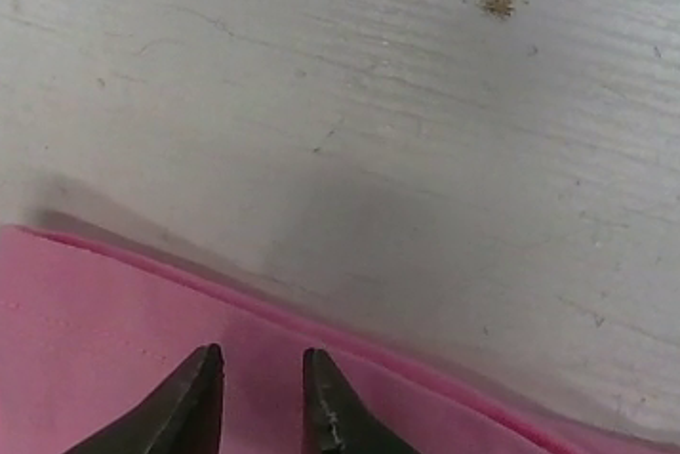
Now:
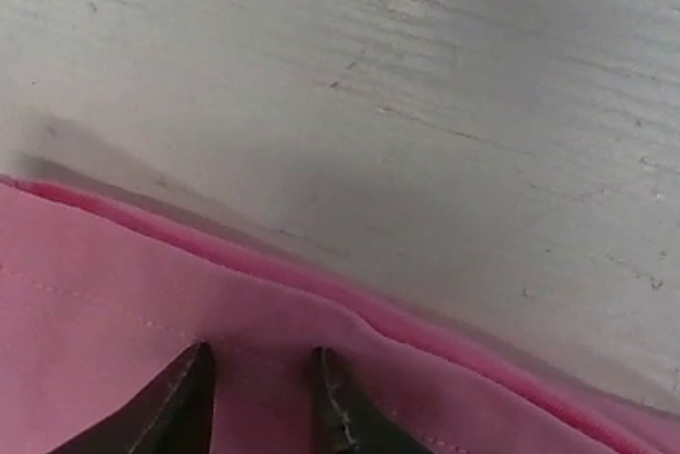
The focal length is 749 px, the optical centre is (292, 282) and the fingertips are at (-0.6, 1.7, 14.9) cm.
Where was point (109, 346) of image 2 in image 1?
[113, 377]
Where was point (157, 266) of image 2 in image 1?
[158, 300]
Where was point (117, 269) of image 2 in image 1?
[122, 305]
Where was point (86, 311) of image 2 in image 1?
[97, 351]
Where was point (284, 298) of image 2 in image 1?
[275, 338]
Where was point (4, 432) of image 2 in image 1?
out of view
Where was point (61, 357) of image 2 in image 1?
[71, 390]
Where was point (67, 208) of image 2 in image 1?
[79, 251]
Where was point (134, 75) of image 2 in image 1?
[138, 141]
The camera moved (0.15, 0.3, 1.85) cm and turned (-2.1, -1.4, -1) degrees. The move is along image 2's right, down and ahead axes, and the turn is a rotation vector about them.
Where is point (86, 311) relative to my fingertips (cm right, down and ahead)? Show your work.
Same point in image 1: (97, 351)
Lens distortion: small
Without the rotation = (97, 351) rotated by (2.1, 1.4, 1) degrees = (116, 320)
Parallax in x = 116 − 86 = 30 px
Pixels from centre = 116 − 292 = -176 px
Depth = (focal length × move right − pixels from centre × move ahead) ÷ parallax = (749 × 0.15 − (-176) × 1.85) ÷ 30 = (112.35 − (-325.6)) ÷ 30 = 437.95 ÷ 30 = 14.6 cm
Right of the camera = (x − centre x) × depth ÷ focal length = (86 − 292) × 14.6 ÷ 749 = -4.0 cm
Down from the camera = (y − centre y) × depth ÷ focal length = (311 − 282) × 14.6 ÷ 749 = 0.6 cm
From the fingertips = (right, down, depth) − fingertips = (-4.0, 0.6, 14.6) − (-0.6, 1.7, 14.9) = (-3.4, -1.1, -0.3) cm
If I closed now, would that point be between the fingertips? maybe
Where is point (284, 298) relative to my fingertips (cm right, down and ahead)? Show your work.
Same point in image 1: (275, 338)
Lens distortion: small
Without the rotation = (275, 338) rotated by (2.1, 1.4, 1) degrees = (293, 310)
Parallax in y = 310 − 298 = 12 px
Pixels from centre = 310 − 282 = 28 px
Depth = (focal length × move down − pixels from centre × move ahead) ÷ parallax = (749 × 0.3 − 28 × 1.85) ÷ 12 = (224.7 − 51.8) ÷ 12 = 172.9 ÷ 12 = 14.4 cm
Right of the camera = (x − centre x) × depth ÷ focal length = (284 − 292) × 14.4 ÷ 749 = -0.2 cm
Down from the camera = (y − centre y) × depth ÷ focal length = (298 − 282) × 14.4 ÷ 749 = 0.3 cm
From the fingertips = (right, down, depth) − fingertips = (-0.2, 0.3, 14.4) − (-0.6, 1.7, 14.9) = (0.4, -1.4, -0.5) cm
If I closed now, would that point be between the fingertips? maybe
